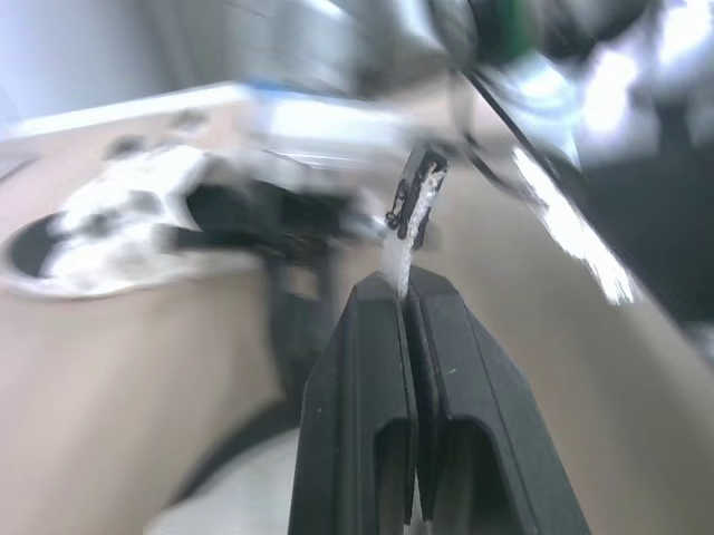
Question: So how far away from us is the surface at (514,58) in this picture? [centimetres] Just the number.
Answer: 26.8

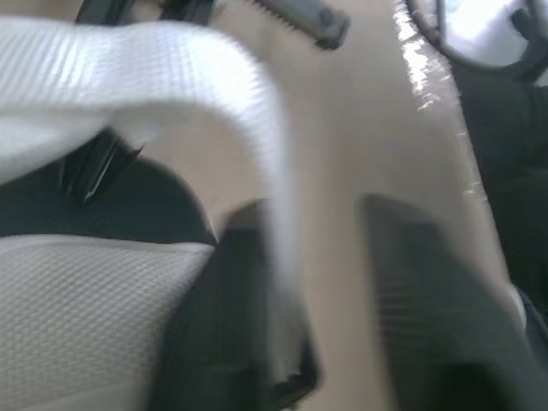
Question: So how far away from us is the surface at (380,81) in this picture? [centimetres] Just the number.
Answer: 26.8

